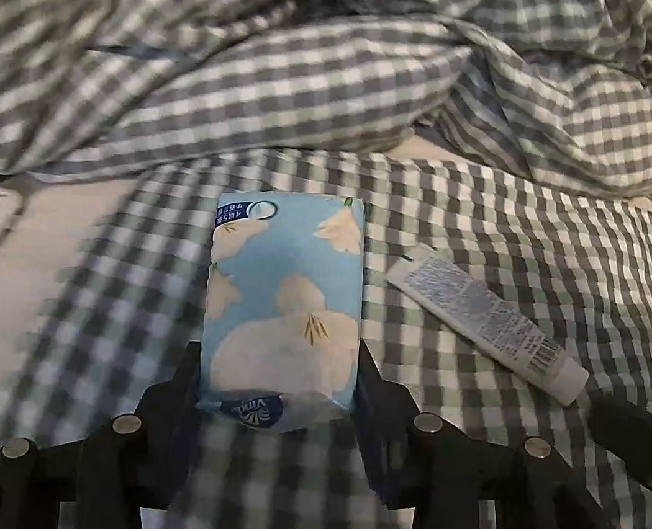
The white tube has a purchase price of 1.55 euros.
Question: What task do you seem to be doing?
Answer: I seem to be grasping a blue tissue pack that is lying on a checked cloth.

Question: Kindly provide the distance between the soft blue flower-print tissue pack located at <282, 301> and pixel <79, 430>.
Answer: roughly 3.8 inches

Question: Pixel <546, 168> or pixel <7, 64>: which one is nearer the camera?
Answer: pixel <7, 64>

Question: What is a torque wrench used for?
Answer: It is used to tighten a bolt or nut to a specific torque.

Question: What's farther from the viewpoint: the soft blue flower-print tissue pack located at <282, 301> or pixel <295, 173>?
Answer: pixel <295, 173>

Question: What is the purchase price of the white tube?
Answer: 1.55 euros

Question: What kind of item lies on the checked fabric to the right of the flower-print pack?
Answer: Tube

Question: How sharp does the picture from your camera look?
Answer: Slightly soft and grainy

